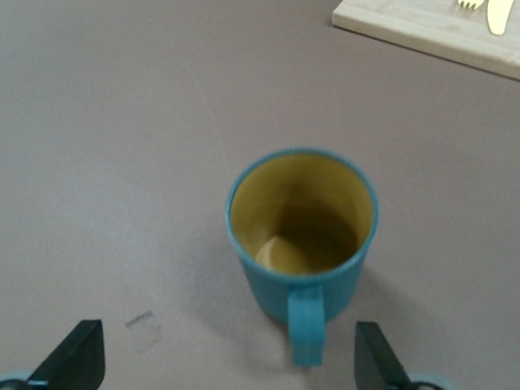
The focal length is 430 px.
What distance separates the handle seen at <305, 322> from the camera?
8.3 inches
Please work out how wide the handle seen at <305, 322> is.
0.7 inches
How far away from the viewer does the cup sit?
11.8 inches
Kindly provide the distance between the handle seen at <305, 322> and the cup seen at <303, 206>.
4.0 inches
